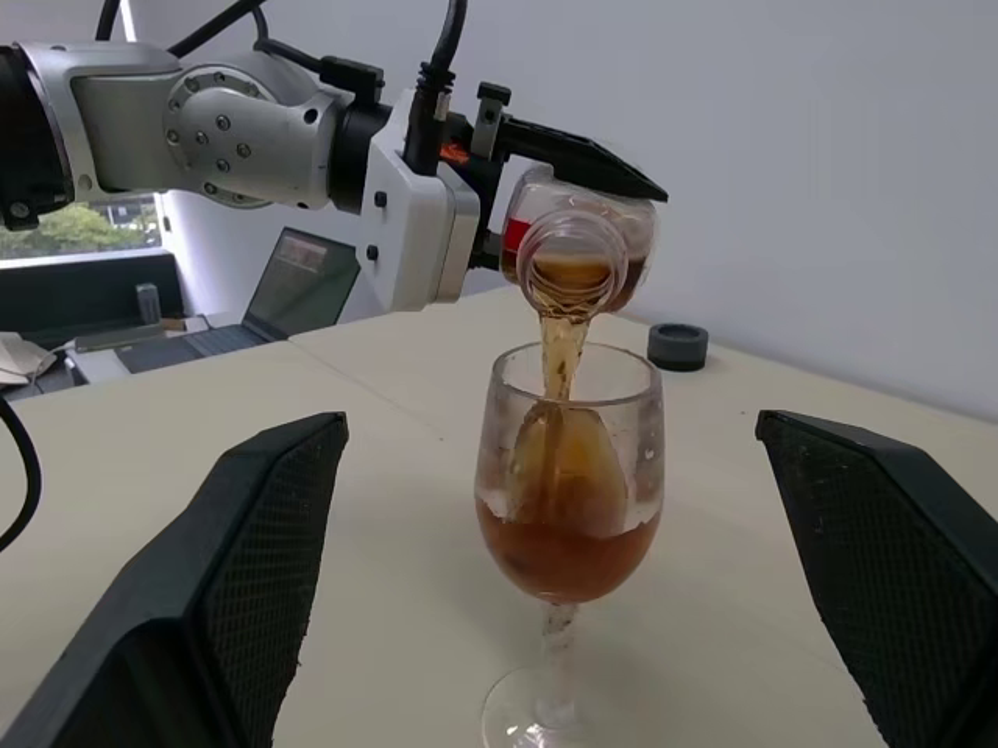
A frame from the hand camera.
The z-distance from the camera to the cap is 63.0 centimetres.
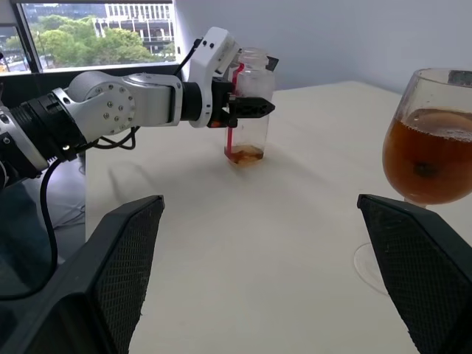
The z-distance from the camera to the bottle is 38.2 centimetres.
